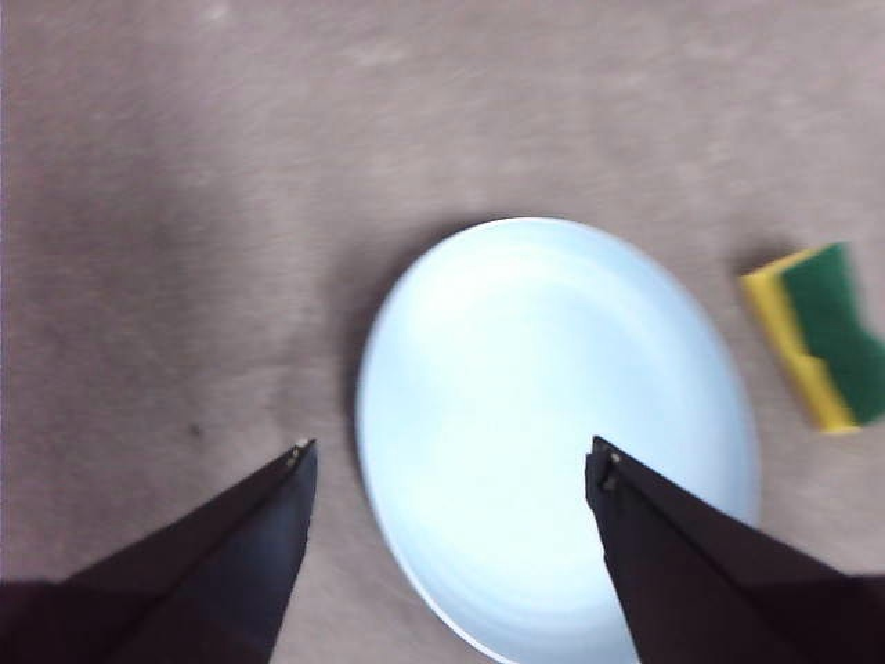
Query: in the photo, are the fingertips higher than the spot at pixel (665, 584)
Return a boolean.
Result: True
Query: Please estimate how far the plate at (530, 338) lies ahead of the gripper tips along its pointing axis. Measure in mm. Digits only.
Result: 180
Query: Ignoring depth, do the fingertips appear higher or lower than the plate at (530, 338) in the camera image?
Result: Lower
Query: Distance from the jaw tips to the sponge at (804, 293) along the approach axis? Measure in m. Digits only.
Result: 0.242
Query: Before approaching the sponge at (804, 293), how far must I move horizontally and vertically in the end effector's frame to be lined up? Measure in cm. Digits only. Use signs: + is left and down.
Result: [-20.7, 3.7]
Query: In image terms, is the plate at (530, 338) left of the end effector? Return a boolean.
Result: False
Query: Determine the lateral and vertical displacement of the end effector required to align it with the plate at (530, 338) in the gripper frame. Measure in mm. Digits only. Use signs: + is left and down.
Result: [-39, 41]
